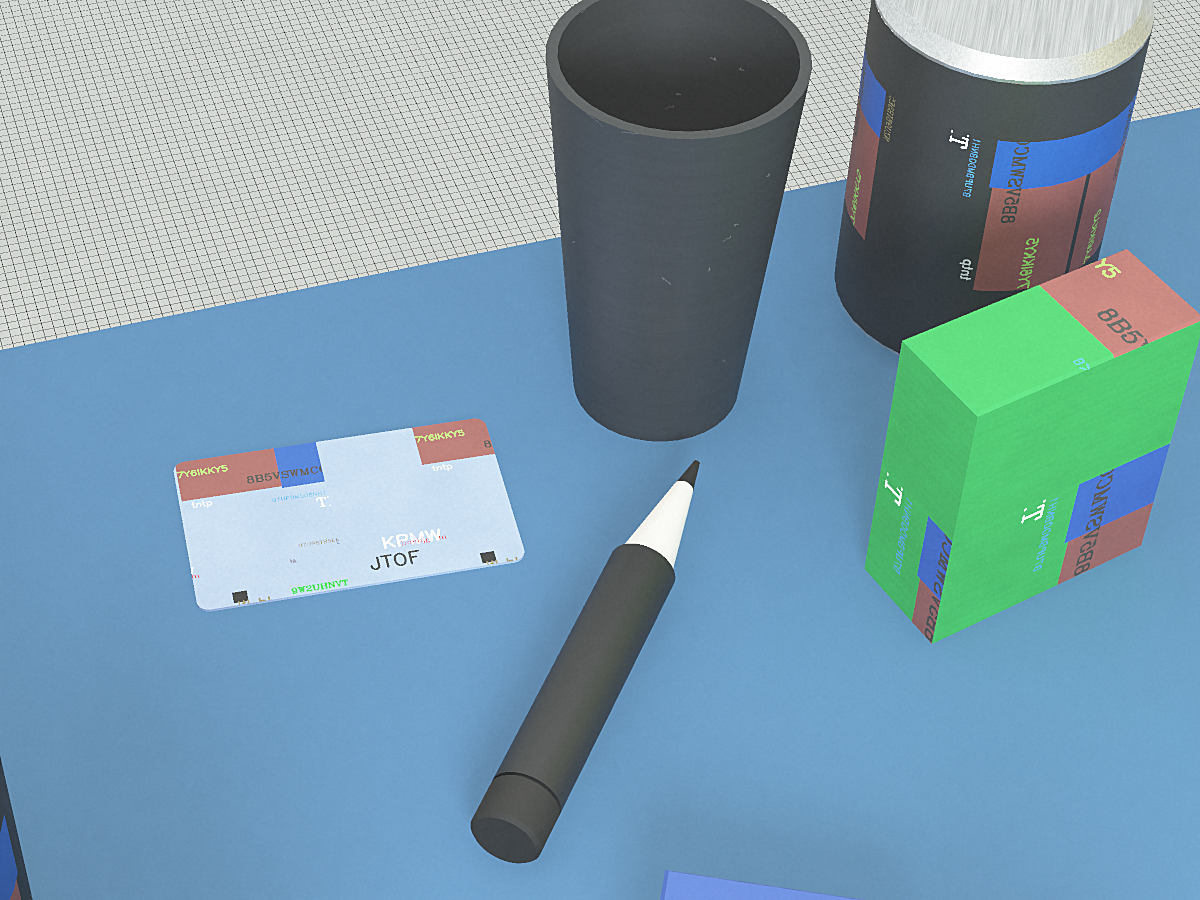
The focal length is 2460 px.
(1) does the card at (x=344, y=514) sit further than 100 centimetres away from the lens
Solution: no
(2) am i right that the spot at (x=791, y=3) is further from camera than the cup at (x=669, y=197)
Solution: yes
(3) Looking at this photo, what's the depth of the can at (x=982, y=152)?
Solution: Its depth is about 64.2 centimetres.
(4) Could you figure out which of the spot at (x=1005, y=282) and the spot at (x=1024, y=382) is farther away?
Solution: The more distant is the spot at (x=1005, y=282).
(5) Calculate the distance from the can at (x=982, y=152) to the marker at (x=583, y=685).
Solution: Approximately 17.6 centimetres.
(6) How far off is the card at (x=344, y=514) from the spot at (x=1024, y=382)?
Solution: The distance is about 18.7 centimetres.
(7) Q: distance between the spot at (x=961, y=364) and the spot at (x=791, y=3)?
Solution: Approximately 165.0 centimetres.
